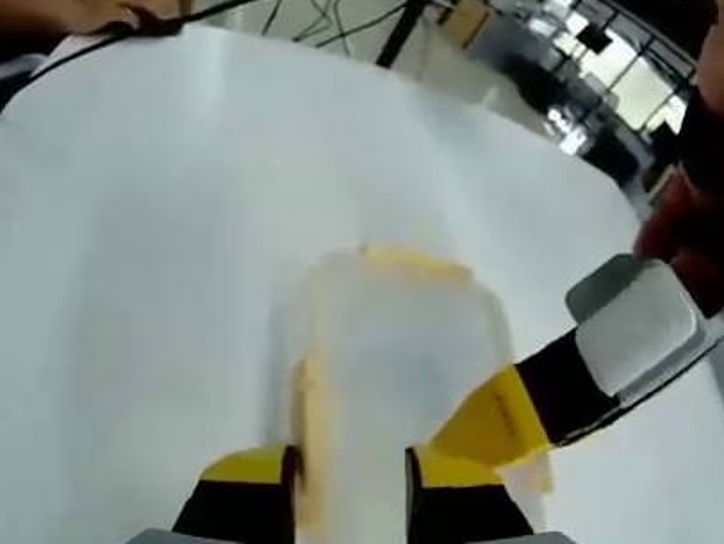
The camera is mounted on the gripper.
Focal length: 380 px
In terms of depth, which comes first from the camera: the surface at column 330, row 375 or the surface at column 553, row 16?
surface at column 330, row 375
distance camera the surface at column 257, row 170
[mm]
275
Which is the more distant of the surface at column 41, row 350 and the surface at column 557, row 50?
surface at column 557, row 50
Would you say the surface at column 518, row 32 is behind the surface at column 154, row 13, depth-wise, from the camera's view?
Yep
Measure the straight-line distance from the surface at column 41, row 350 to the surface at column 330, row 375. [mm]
162
